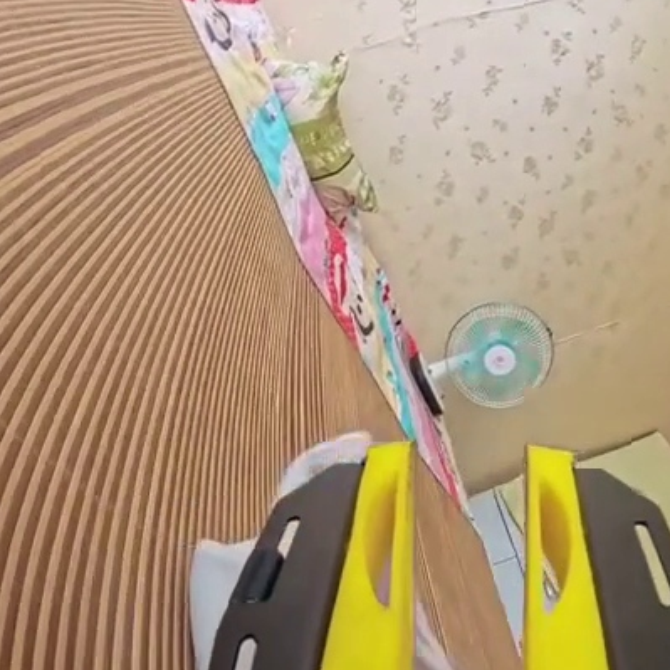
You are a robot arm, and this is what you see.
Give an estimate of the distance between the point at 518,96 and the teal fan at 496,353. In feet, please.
3.4 feet
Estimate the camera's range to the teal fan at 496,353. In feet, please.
6.2 feet
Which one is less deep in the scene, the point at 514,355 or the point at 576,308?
The point at 514,355
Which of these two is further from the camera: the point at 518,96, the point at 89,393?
The point at 518,96
